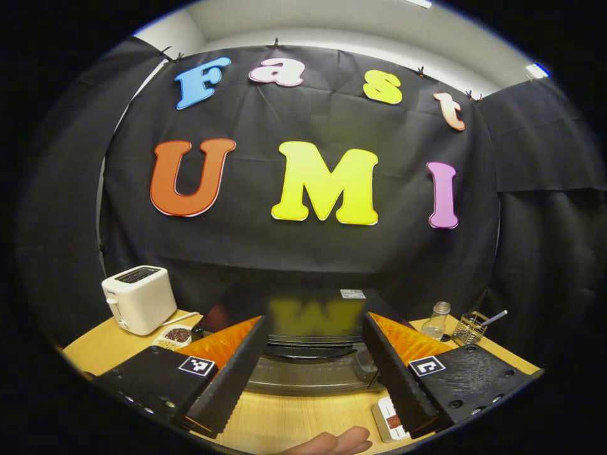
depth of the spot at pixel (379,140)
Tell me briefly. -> 62.0 centimeters, roughly.
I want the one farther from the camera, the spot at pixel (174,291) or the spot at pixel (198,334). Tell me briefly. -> I'd go with the spot at pixel (174,291).
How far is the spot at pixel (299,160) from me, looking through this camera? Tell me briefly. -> Looks like 58.4 centimeters.
